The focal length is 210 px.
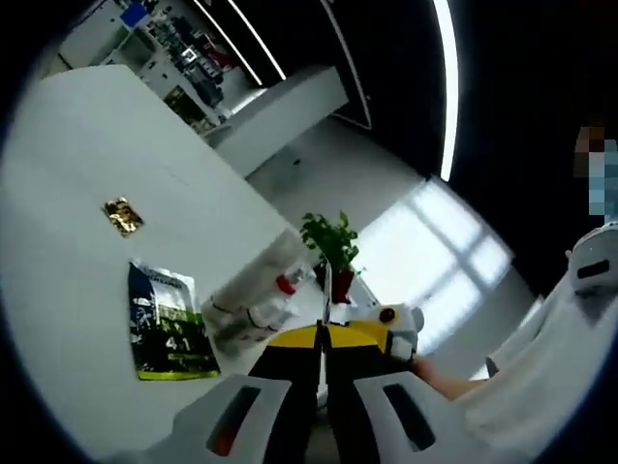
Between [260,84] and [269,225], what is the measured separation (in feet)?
17.076

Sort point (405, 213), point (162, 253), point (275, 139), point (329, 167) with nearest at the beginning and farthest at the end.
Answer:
1. point (162, 253)
2. point (405, 213)
3. point (275, 139)
4. point (329, 167)

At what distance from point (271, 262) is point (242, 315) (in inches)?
3.15

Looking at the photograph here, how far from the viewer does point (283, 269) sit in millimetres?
277

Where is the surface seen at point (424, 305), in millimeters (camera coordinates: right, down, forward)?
(1347, 862, 2013)

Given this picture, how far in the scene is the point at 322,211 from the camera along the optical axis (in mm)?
2994

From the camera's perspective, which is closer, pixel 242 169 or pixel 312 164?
pixel 242 169

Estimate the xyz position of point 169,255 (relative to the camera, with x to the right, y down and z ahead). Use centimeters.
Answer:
(-22.9, 3.8, 27.8)

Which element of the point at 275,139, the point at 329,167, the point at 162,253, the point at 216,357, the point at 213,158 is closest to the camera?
the point at 216,357

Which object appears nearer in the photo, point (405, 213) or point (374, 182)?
point (405, 213)

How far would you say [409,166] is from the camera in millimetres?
2788

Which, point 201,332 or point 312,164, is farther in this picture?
point 312,164

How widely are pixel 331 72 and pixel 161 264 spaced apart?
3319 mm

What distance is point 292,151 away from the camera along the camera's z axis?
370.2 centimetres

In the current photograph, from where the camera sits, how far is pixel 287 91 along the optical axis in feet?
7.919

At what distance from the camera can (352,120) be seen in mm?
3436

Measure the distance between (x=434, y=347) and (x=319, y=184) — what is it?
111.43 inches

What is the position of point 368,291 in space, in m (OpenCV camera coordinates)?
(0.708, 0.705, 2.309)

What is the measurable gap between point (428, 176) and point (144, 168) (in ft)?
10.471

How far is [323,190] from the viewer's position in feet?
10.259

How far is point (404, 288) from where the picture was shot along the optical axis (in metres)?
2.200

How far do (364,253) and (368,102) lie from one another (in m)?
2.376

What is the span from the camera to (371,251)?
252.9 centimetres
